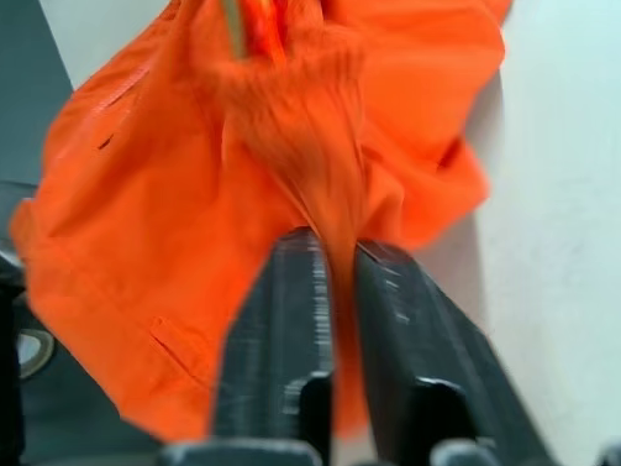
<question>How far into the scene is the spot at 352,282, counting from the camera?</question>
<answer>0.082 meters</answer>
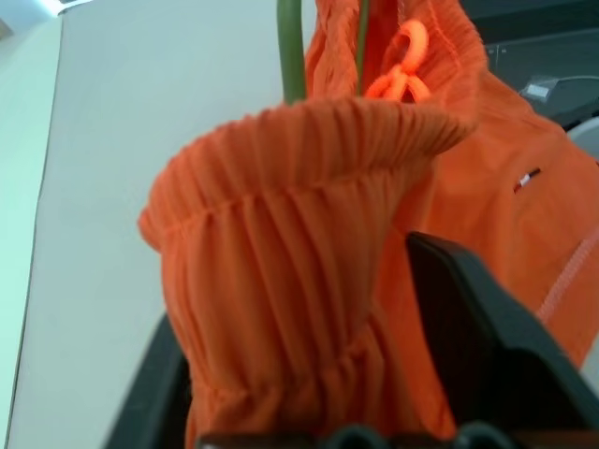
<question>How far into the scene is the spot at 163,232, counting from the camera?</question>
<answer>0.066 meters</answer>
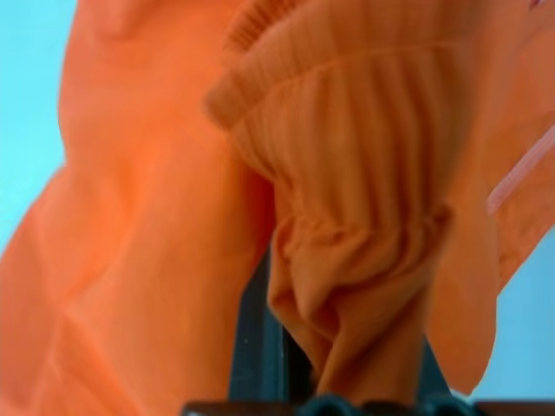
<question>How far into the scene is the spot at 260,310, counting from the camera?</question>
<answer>0.066 meters</answer>
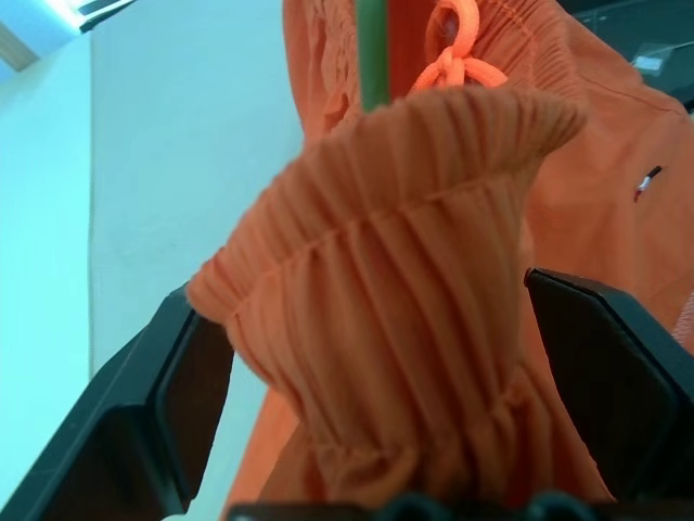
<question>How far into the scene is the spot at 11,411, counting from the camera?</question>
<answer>0.291 meters</answer>
